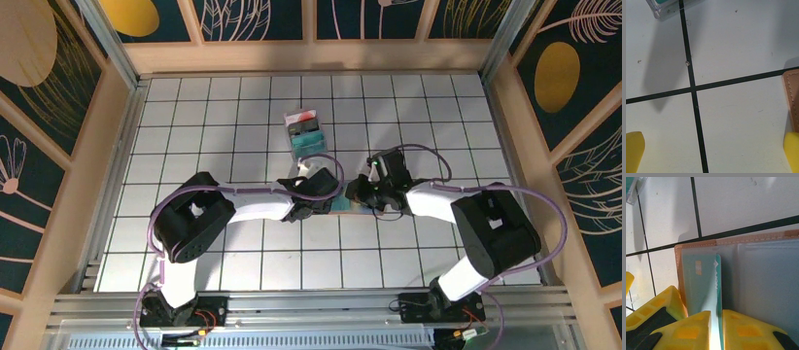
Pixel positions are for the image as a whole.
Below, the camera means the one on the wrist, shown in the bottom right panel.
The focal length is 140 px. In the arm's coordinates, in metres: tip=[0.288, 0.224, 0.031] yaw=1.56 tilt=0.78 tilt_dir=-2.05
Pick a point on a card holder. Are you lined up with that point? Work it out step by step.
Card holder: at (778, 285)
Spot straight below the gripper: (719, 315)
Error right in the picture ≈ 0.033 m
Error up in the picture ≈ 0.024 m
Picture right, in the arm's axes = (cos(yaw), sin(yaw)) = (cos(1.56), sin(1.56)) = (0.011, 1.000)
Picture up, in the arm's axes = (-sin(yaw), cos(yaw)) = (-1.000, 0.011)
Move = error right × picture right + error up × picture up = 0.033 × (0.011, 1.000) + 0.024 × (-1.000, 0.011) = (-0.024, 0.033) m
New position = tip + move = (0.288, 0.224) + (-0.024, 0.033) = (0.264, 0.257) m
Distance to move = √((-0.024)² + 0.033²) = 0.041 m
Lined up (within 0.02 m)? 0.041 ≥ 0.02, so no
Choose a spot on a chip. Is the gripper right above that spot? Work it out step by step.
Chip: at (698, 268)
Spot straight below the gripper: (719, 315)
Error right in the picture ≈ -0.022 m
Error up in the picture ≈ 0.030 m
Picture right, in the arm's axes = (cos(yaw), sin(yaw)) = (cos(1.56), sin(1.56)) = (0.011, 1.000)
Picture up, in the arm's axes = (-sin(yaw), cos(yaw)) = (-1.000, 0.011)
Move = error right × picture right + error up × picture up = -0.022 × (0.011, 1.000) + 0.030 × (-1.000, 0.011) = (-0.030, -0.022) m
New position = tip + move = (0.288, 0.224) + (-0.030, -0.022) = (0.258, 0.202) m
Distance to move = √((-0.030)² + (-0.022)²) = 0.037 m
Lined up (within 0.02 m)? 0.037 ≥ 0.02, so no
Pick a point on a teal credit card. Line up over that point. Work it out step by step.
Teal credit card: at (718, 281)
Spot straight below the gripper: (719, 315)
Error right in the picture ≈ -0.001 m
Error up in the picture ≈ 0.023 m
Picture right, in the arm's axes = (cos(yaw), sin(yaw)) = (cos(1.56), sin(1.56)) = (0.011, 1.000)
Picture up, in the arm's axes = (-sin(yaw), cos(yaw)) = (-1.000, 0.011)
Move = error right × picture right + error up × picture up = -0.001 × (0.011, 1.000) + 0.023 × (-1.000, 0.011) = (-0.023, -0.001) m
New position = tip + move = (0.288, 0.224) + (-0.023, -0.001) = (0.265, 0.223) m
Distance to move = √((-0.023)² + (-0.001)²) = 0.023 m
Already lined up (within 0.02 m)? 0.023 ≥ 0.02, so no
